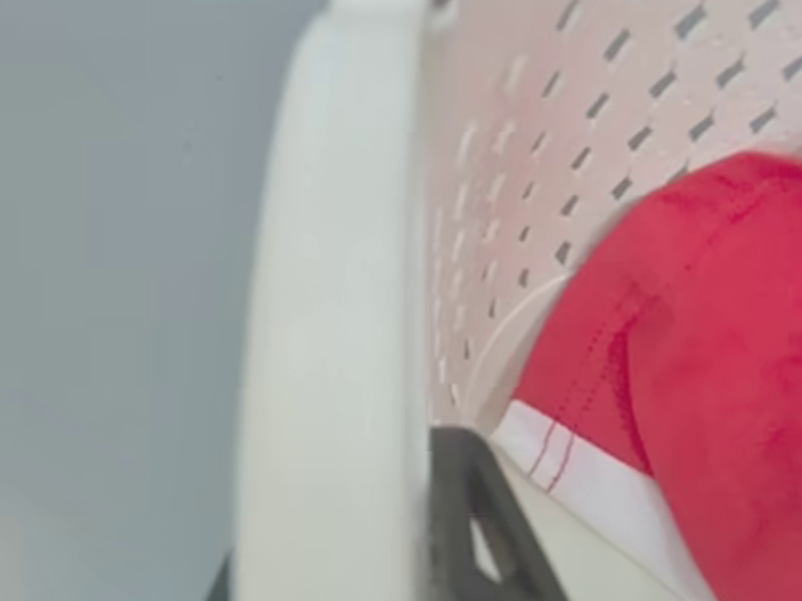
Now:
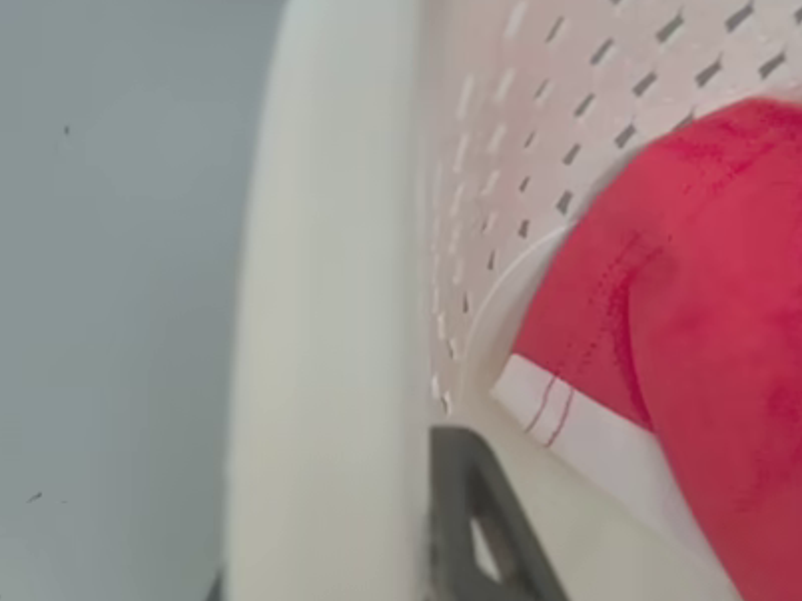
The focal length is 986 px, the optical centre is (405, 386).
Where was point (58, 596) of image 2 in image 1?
[213, 99]
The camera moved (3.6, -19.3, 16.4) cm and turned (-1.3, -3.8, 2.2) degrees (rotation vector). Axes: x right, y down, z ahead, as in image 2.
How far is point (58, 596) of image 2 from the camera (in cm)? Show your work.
Match in image 1: (213, 99)
Lens distortion: small
With the camera's turn undone = (213, 99) rotated by (1.3, 3.8, -2.2) degrees = (268, 84)
Disparity in y = 84 - 596 = -512 px
Pixels from centre = 84 - 386 = -302 px
Depth = (focal length · move down - pixels from centre · move ahead) / disparity = (986 · (-19.3) - (-302) · 16.4) / (-512) = (-19029.8 - (-4952.8)) / (-512) = -14077 / (-512) = 27.5 cm
